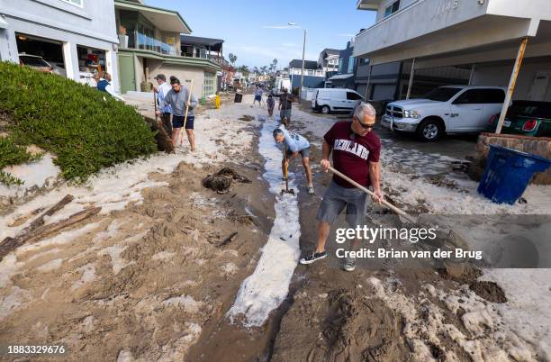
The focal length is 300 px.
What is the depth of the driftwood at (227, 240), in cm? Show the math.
Edge pixels: (220, 247), (237, 231)
Physical size ≈ 30.6 cm
Size in the image = √((237 - 220)² + (247 - 231)²) = 23 px
Depth = focal length × physical size / size in the image = 300 × 30.6 / 23 = 399.1 cm
